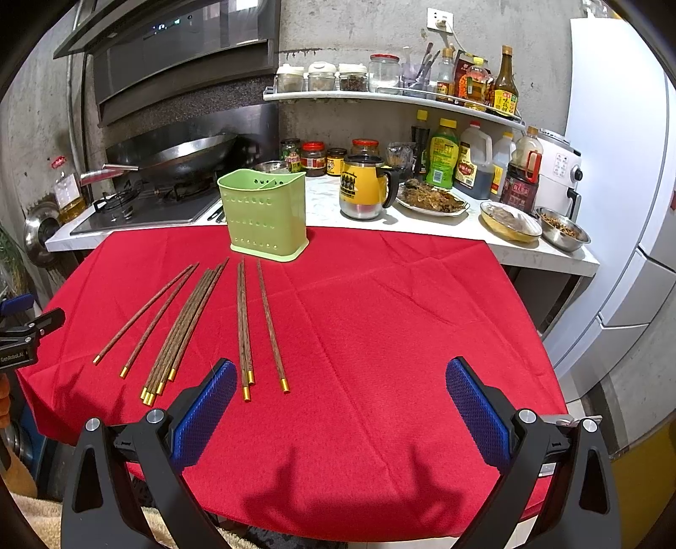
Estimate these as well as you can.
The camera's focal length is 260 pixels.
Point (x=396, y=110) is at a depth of 0.684 metres.
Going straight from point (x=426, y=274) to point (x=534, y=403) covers 0.263 metres.
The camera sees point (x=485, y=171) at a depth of 0.680 metres.
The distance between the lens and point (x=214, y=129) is 0.741 metres.
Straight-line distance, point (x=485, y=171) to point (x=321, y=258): 0.637 metres.
